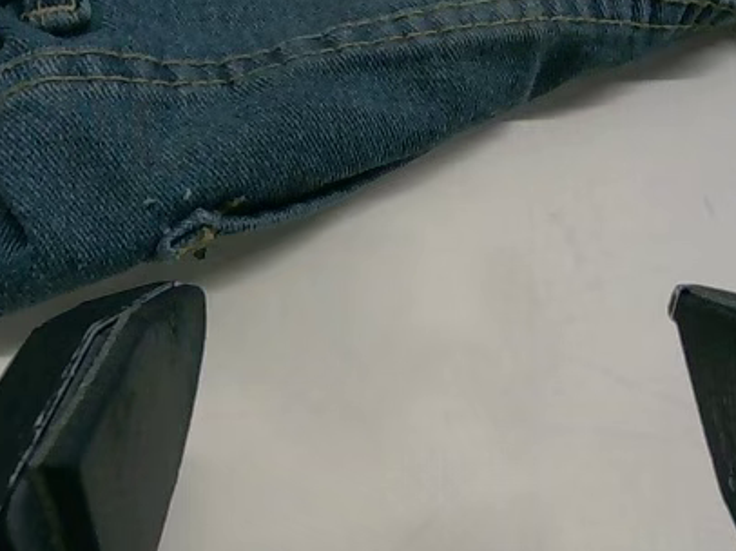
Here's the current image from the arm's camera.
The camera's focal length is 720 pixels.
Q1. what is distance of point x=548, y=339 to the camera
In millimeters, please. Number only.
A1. 151

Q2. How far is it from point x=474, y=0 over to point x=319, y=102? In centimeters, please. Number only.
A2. 5.1

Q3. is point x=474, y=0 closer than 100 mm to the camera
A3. No.

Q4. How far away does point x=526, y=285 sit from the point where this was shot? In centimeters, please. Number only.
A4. 15.7

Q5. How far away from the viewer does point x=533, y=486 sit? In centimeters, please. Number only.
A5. 13.4

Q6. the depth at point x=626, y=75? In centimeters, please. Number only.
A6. 20.2

